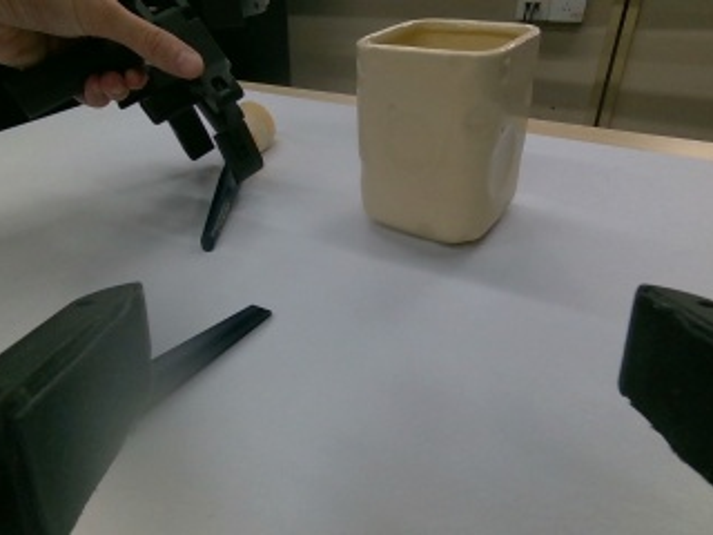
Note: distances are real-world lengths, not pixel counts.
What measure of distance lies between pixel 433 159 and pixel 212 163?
0.224m

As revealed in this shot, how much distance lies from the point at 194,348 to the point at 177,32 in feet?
0.630

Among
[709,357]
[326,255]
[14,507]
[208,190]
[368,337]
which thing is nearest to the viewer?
[14,507]

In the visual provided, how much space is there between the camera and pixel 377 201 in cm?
29.4

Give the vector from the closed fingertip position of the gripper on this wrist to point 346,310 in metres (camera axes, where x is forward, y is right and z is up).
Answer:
(0.132, -0.010, -0.016)

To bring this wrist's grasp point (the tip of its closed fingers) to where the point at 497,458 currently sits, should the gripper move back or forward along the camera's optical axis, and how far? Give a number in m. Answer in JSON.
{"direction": "forward", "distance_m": 0.063}

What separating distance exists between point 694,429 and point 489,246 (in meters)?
0.214

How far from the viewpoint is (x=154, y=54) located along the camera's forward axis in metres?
0.267

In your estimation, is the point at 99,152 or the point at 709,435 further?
the point at 99,152

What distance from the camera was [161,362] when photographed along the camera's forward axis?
20.3 centimetres

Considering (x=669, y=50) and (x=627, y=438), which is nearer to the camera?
(x=627, y=438)

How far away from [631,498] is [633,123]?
4.811 ft

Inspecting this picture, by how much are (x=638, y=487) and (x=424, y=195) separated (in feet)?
0.544

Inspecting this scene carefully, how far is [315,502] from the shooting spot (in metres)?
0.164

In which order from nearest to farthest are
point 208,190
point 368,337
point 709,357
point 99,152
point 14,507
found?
1. point 14,507
2. point 709,357
3. point 368,337
4. point 208,190
5. point 99,152

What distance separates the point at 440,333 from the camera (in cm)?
22.9

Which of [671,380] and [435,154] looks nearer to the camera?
[671,380]

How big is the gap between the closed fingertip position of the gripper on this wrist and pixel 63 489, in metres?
0.071

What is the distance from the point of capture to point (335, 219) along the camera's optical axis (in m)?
0.321

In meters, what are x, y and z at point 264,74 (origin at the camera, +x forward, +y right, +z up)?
(1.401, -0.271, 0.563)

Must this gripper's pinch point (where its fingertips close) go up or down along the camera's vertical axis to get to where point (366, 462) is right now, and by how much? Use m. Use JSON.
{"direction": "down", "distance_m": 0.065}

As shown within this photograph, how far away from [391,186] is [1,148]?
0.424 meters

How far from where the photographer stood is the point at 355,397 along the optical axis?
200mm

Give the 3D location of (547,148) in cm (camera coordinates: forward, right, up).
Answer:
(40.2, 15.6, 9.8)

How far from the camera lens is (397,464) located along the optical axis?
0.573 ft

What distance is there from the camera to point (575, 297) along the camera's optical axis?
0.246 metres

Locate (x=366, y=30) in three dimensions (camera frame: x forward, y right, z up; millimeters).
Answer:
(1577, 32, 776)
